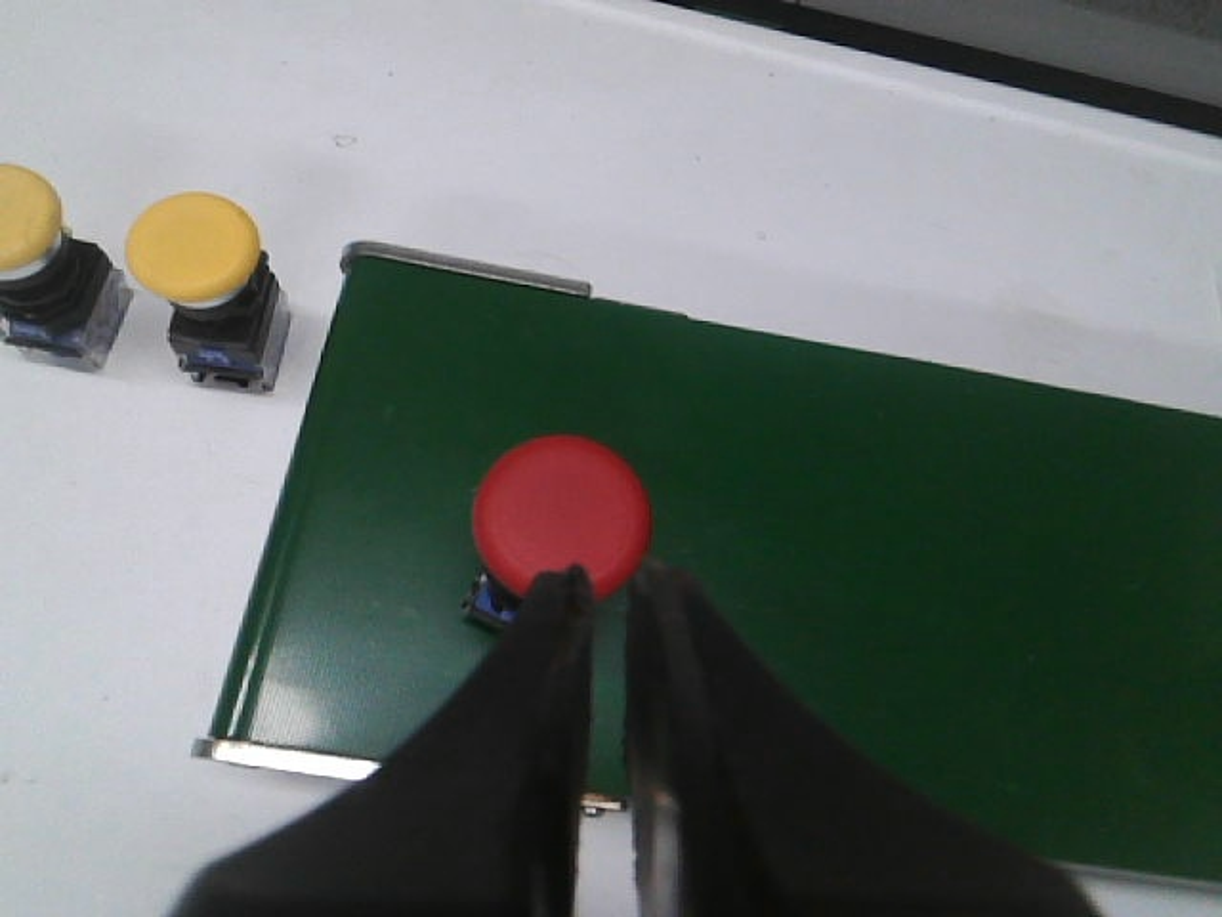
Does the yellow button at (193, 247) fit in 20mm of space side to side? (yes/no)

No

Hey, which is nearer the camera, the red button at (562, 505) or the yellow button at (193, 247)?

red button

